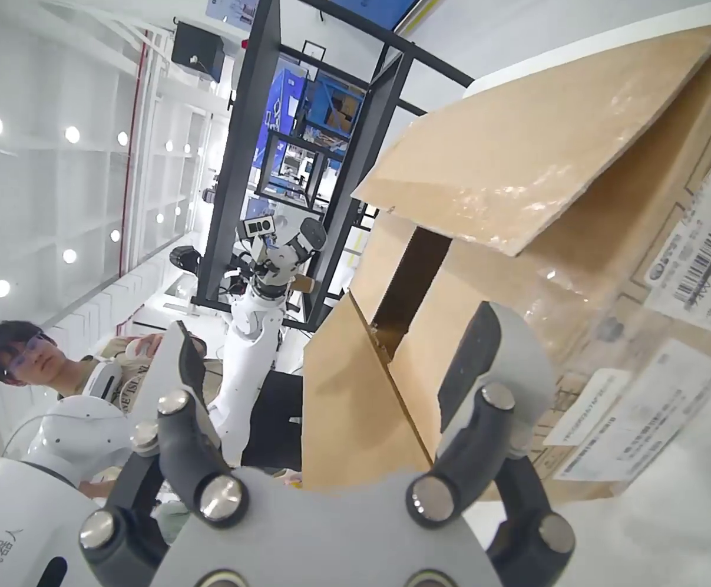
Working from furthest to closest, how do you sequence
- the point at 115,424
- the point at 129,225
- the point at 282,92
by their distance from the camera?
the point at 129,225 → the point at 282,92 → the point at 115,424

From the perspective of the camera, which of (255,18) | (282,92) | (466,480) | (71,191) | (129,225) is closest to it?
(466,480)

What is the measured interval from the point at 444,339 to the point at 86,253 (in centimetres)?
576.2

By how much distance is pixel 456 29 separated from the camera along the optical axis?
2065mm

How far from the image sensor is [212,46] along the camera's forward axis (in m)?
2.799

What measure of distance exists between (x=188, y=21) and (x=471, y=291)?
419.6 cm

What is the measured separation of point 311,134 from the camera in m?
2.938

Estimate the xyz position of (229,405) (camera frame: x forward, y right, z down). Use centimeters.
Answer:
(63.7, -29.2, 26.3)

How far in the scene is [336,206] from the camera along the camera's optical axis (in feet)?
3.399

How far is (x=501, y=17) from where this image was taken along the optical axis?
1.569 meters

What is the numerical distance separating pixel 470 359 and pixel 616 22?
5.191ft

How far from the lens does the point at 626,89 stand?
102mm

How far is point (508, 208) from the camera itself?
0.389 feet

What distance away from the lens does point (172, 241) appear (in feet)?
17.152

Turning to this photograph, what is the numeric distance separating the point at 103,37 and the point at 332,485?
5474 millimetres

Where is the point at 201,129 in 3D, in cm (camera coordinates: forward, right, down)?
(479.0, -276.7, -288.7)

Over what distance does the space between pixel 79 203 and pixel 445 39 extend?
4.987 m

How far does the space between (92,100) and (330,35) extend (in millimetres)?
3344

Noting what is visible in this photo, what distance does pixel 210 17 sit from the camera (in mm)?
2632

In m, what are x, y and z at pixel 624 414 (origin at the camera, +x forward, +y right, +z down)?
(0.149, 0.144, 0.065)

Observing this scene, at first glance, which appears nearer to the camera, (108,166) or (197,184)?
(108,166)

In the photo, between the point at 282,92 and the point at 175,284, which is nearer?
the point at 282,92

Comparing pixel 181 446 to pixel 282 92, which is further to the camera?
pixel 282 92
